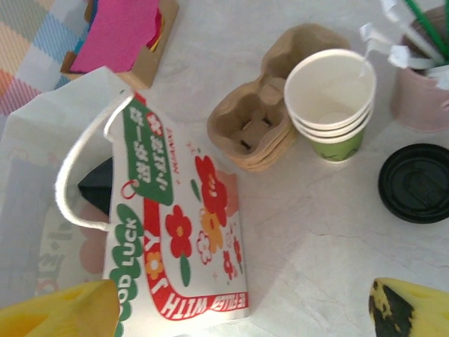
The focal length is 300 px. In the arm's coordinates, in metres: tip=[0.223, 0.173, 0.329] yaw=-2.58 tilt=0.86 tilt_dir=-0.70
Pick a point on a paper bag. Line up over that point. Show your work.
Paper bag: pixel (174, 264)
Spot straight below the gripper: (326, 291)
Offset right in the image ≈ -0.099 m
Offset up in the image ≈ 0.022 m
Image right, in the arm's axes = (cos(yaw), sin(yaw)) = (cos(-2.58), sin(-2.58)) = (-0.846, -0.533)
Image up, in the arm's axes = (-sin(yaw), cos(yaw)) = (0.533, -0.846)
Move = offset right × image right + offset up × image up = -0.099 × (-0.846, -0.533) + 0.022 × (0.533, -0.846) = (0.095, 0.034) m
Goal = tip + move = (0.223, 0.173) + (0.095, 0.034) = (0.318, 0.207) m
Length of the move = √(0.095² + 0.034²) = 0.101 m
Lined up before the move (within 0.02 m)? 0.101 ≥ 0.02, so no
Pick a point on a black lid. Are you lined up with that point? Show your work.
Black lid: pixel (424, 185)
Spot straight below the gripper: (326, 291)
Offset right in the image ≈ 0.125 m
Offset up in the image ≈ 0.115 m
Image right, in the arm's axes = (cos(yaw), sin(yaw)) = (cos(-2.58), sin(-2.58)) = (-0.846, -0.533)
Image up, in the arm's axes = (-sin(yaw), cos(yaw)) = (0.533, -0.846)
Move = offset right × image right + offset up × image up = 0.125 × (-0.846, -0.533) + 0.115 × (0.533, -0.846) = (-0.044, -0.164) m
Goal = tip + move = (0.223, 0.173) + (-0.044, -0.164) = (0.179, 0.009) m
Length of the move = √((-0.044)² + (-0.164)²) = 0.170 m
Lined up (within 0.02 m)? 0.170 ≥ 0.02, so no
